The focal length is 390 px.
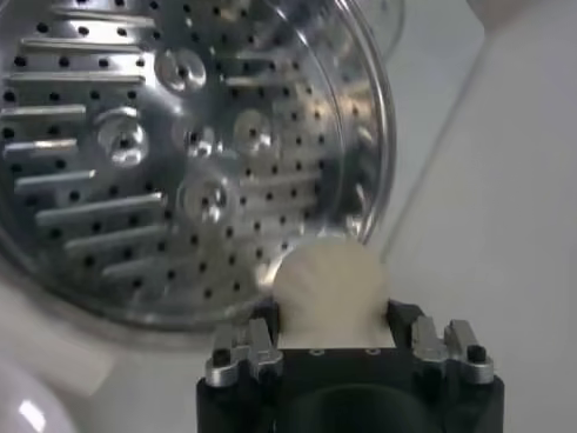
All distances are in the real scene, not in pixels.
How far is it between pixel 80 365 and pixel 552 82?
0.635m

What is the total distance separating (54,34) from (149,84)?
0.216 ft

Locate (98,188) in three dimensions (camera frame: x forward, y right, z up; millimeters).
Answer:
(287, -136, 20)

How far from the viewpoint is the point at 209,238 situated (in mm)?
321

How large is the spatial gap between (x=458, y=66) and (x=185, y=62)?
1.738ft

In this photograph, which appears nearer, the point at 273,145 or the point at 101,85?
the point at 101,85

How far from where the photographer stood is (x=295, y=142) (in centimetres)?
35.7

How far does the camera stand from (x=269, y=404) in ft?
0.447

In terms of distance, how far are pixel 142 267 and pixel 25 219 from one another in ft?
0.264

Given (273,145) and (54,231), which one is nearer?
(54,231)

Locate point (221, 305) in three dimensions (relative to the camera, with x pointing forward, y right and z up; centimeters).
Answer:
(32.3, -5.5, -7.3)

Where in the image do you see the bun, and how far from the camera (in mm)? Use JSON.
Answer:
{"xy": [327, 288], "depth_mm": 226}

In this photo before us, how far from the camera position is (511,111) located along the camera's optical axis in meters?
0.548

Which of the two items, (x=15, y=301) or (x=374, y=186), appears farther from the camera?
(x=374, y=186)

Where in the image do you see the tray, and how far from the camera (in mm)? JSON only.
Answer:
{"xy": [162, 153], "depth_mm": 308}

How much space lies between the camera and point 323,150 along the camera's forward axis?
366 mm

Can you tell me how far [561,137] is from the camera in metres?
0.453

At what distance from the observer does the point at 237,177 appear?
1.092ft

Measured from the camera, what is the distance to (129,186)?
29.7 centimetres
